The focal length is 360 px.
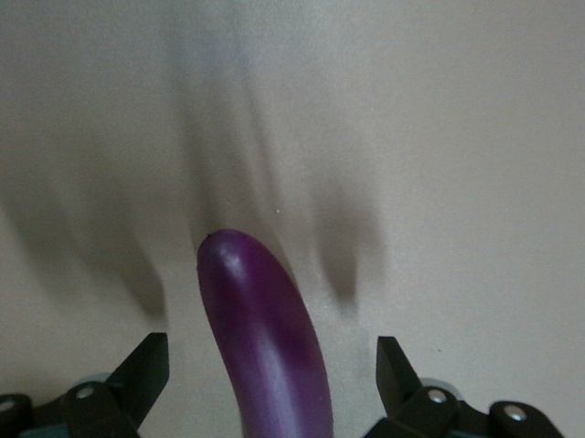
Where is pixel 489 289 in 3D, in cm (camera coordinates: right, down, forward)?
(9.5, 3.3, 17.3)

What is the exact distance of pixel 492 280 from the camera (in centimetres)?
17.1

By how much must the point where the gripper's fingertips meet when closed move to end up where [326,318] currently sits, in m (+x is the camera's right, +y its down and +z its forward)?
(0.025, -0.017, 0.005)

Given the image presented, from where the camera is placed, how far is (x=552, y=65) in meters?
0.149

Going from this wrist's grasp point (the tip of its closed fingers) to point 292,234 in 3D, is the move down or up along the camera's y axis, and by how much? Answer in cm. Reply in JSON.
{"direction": "up", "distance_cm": 5.7}

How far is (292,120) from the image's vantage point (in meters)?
0.146

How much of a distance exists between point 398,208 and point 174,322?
0.377ft

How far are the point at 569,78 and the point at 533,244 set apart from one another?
7.4 centimetres

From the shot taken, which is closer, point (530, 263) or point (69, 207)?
point (69, 207)

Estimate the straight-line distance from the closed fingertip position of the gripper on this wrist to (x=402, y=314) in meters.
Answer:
0.065

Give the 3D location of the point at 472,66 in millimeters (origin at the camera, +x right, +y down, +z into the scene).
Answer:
(74, -66, 147)

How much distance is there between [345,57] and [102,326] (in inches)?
6.23

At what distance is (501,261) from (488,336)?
0.040 m

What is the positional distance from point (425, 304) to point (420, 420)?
86 millimetres

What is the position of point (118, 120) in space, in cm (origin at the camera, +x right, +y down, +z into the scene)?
(-7.1, -4.1, 14.0)

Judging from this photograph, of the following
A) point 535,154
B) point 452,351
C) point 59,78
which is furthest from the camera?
point 452,351

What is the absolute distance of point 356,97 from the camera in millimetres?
146

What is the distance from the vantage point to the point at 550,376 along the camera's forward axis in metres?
0.188

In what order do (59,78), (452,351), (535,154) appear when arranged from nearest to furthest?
(59,78) < (535,154) < (452,351)

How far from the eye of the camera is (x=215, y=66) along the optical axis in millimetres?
139

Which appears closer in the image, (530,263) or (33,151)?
(33,151)

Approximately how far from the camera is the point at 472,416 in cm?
10.2

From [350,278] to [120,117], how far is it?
120 mm

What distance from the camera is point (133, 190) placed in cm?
14.7

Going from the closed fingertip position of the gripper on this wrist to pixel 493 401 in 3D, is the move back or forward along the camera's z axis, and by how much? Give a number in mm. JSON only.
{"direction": "forward", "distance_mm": 25}

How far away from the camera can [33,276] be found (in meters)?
0.152

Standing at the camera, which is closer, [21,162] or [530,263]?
[21,162]
